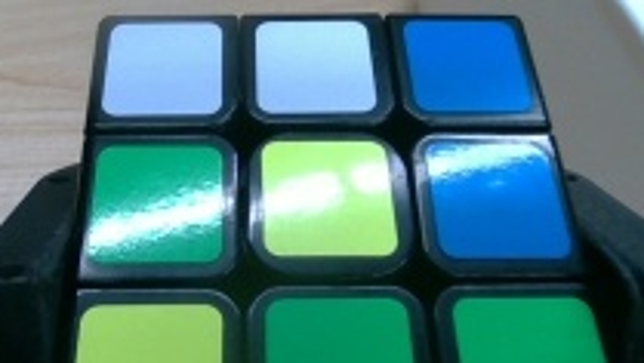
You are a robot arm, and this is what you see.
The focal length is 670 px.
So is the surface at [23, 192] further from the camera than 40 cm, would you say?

no

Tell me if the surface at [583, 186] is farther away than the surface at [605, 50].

no

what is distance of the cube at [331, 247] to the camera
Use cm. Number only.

7.8

